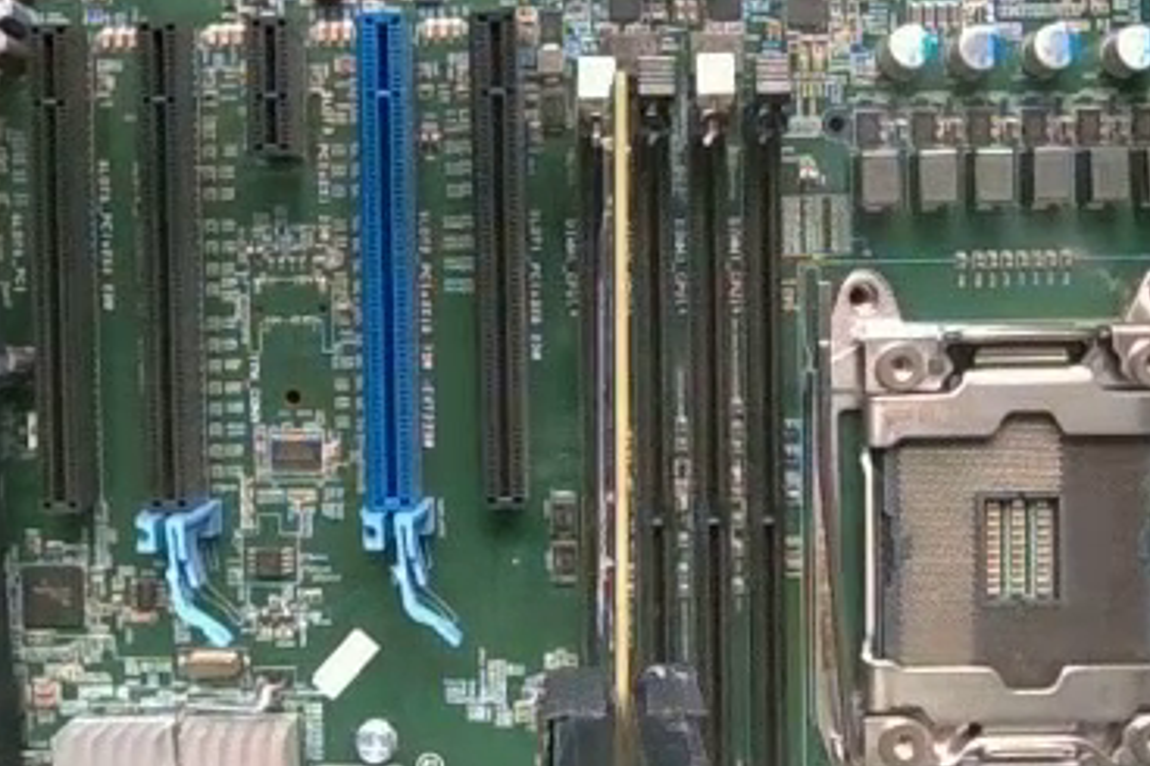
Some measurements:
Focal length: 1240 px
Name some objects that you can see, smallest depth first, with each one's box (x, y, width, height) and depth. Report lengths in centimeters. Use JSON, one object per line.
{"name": "blue expansion slot", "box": [356, 9, 106, 635], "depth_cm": 21.8}
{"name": "blue expansion slot", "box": [134, 500, 100, 147], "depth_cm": 21.9}
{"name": "black expansion slot", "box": [469, 9, 62, 501], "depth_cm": 22.1}
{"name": "black memory slot", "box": [138, 25, 68, 478], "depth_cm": 22.2}
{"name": "black expansion slot", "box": [244, 13, 62, 146], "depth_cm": 22.4}
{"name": "black memory slot", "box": [31, 25, 69, 488], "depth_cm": 22.5}
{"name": "black memory slot", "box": [631, 94, 53, 569], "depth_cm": 22.8}
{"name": "black memory slot", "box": [575, 125, 37, 541], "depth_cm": 22.8}

